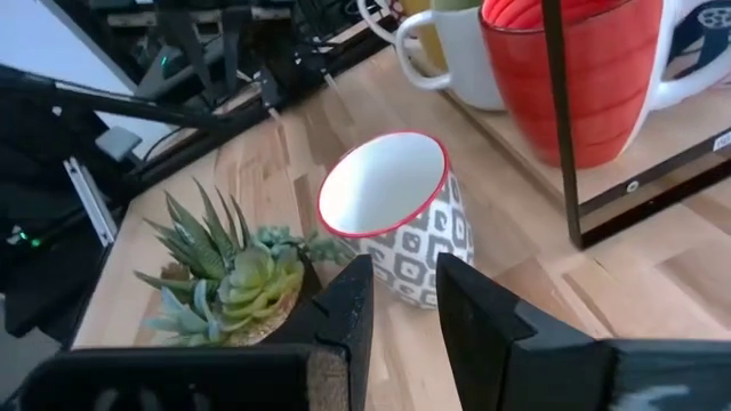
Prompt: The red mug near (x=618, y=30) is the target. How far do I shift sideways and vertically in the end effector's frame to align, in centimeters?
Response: 9.5 cm to the right / 7.1 cm up.

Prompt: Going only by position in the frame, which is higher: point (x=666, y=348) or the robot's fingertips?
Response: The robot's fingertips.

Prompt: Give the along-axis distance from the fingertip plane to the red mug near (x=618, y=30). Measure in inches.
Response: 3.1 in.

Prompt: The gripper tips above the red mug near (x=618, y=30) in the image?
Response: No.

